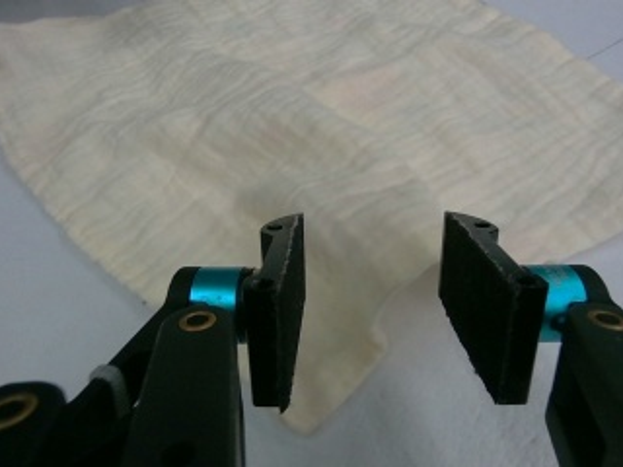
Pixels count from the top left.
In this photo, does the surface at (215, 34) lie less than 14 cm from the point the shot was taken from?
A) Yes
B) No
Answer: B
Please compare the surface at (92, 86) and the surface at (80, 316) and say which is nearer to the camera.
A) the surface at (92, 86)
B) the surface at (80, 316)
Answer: B
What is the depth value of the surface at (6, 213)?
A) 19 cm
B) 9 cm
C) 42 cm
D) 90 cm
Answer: A
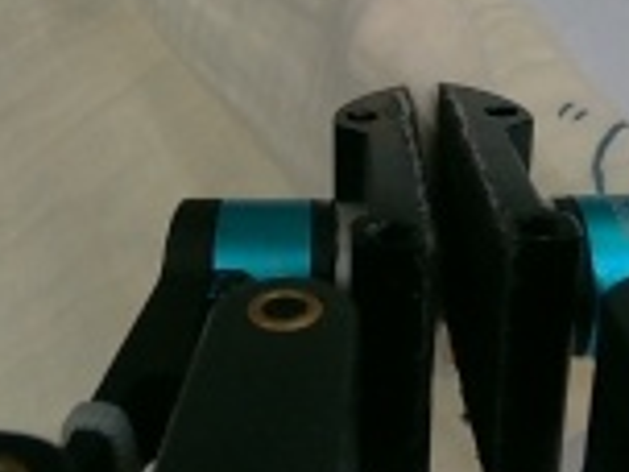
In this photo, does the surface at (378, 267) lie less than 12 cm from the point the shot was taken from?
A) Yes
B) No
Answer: A
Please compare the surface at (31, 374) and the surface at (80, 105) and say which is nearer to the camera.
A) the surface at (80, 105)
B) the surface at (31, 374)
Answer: B
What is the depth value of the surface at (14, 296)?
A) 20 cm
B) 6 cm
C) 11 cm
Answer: A
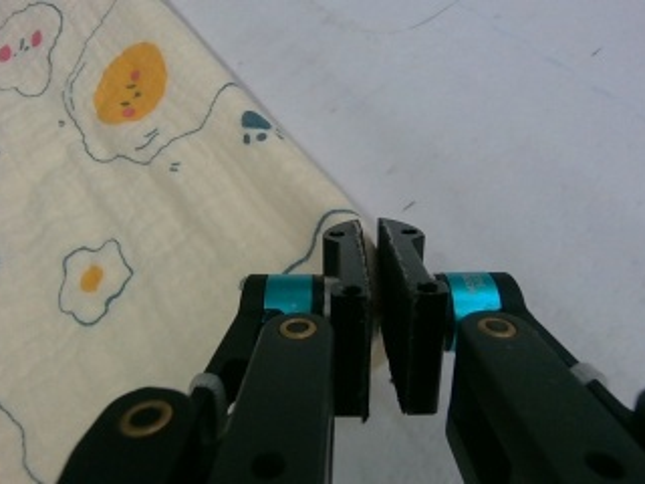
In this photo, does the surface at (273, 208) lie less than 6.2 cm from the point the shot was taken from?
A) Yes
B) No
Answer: B
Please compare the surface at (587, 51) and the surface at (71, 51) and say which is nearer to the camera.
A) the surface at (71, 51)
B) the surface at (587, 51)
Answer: B
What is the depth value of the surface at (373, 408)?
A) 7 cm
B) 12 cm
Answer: B
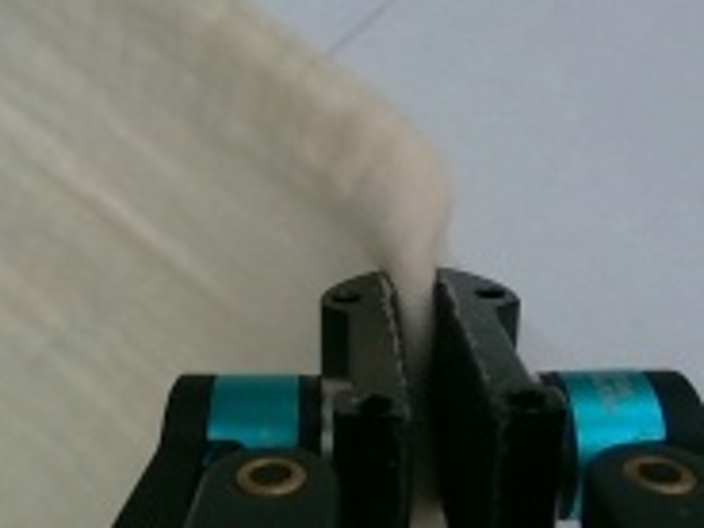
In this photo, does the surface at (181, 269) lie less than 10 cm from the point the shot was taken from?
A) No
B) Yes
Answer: A
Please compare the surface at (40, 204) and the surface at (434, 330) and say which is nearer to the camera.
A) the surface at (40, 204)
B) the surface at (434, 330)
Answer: B
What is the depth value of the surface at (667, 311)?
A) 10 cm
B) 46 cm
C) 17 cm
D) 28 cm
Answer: C
